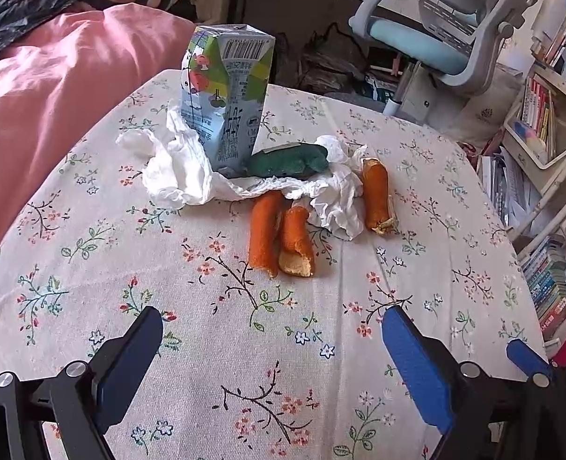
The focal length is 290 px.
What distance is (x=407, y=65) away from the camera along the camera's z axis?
758 mm

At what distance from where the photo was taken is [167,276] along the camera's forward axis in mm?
171

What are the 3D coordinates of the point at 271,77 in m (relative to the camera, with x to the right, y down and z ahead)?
(-0.051, -0.741, 1.263)

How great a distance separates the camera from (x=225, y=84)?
0.17 meters

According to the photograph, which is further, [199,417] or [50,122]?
[50,122]

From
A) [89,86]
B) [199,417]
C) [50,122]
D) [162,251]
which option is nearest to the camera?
[199,417]

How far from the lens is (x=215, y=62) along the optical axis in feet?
0.51

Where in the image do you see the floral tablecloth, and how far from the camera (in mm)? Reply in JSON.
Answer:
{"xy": [226, 371], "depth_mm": 143}

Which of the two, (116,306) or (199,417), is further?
(116,306)

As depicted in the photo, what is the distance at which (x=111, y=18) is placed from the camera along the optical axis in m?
0.36

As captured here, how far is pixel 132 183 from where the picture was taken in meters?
0.21

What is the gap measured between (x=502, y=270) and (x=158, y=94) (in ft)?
1.47

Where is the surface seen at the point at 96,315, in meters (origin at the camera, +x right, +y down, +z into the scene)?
(-0.110, 0.051, 0.140)

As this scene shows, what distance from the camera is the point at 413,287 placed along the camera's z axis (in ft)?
0.68

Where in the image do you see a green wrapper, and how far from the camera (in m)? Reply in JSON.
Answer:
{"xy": [289, 162], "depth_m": 0.219}

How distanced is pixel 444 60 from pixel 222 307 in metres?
0.75

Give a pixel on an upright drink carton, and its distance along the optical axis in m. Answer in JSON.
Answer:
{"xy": [226, 99], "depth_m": 0.180}

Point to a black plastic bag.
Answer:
(15,19)

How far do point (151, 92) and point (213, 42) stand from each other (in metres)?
0.22

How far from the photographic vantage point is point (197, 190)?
20.3 cm

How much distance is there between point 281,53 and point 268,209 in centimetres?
132.2
